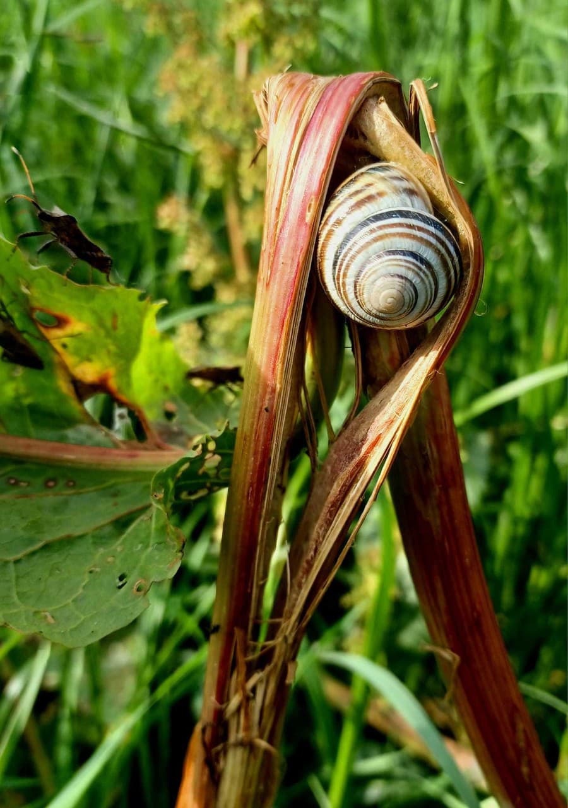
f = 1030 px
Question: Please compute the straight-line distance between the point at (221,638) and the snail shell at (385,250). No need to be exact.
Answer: 6 centimetres.

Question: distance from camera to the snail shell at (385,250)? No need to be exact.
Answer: 13 centimetres.

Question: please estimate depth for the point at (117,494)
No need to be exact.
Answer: 15 centimetres.

